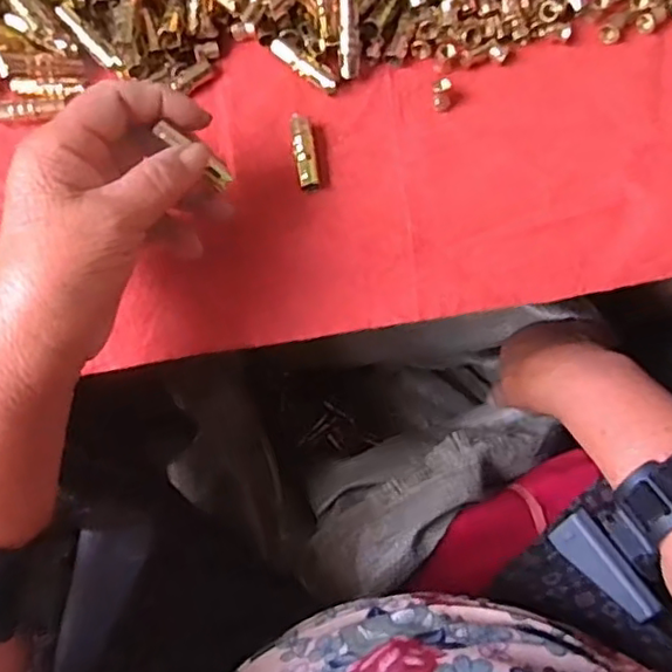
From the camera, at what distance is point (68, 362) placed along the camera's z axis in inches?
11.03

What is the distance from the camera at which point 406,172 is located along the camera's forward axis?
0.362 meters

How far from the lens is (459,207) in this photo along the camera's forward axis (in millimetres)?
358

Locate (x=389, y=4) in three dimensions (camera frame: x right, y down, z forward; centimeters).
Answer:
(2.9, -17.9, 37.4)

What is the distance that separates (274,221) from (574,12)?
20.4 cm

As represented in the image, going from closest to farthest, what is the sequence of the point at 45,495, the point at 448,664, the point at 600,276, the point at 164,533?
the point at 45,495 → the point at 448,664 → the point at 600,276 → the point at 164,533

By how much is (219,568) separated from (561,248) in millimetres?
302

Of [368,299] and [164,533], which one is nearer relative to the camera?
[368,299]

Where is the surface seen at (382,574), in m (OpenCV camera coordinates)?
(0.033, 0.168, 0.490)

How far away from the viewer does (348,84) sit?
374 mm

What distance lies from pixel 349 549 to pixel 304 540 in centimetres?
3.4

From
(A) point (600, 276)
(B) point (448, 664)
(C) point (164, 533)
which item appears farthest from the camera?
(C) point (164, 533)

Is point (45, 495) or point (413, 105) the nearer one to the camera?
point (45, 495)

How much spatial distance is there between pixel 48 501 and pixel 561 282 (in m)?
0.268

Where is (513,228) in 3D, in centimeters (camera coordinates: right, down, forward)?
(9.1, -5.5, 35.6)

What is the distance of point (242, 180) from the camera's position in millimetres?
362

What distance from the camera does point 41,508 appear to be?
28.9 cm

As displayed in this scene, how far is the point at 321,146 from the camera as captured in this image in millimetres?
368

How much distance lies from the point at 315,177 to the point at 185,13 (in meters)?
0.111

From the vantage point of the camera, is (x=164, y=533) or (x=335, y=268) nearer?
(x=335, y=268)

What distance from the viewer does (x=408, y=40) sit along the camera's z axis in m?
0.376

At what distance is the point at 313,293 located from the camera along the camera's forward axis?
35.6 centimetres

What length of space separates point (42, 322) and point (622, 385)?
12.58 inches
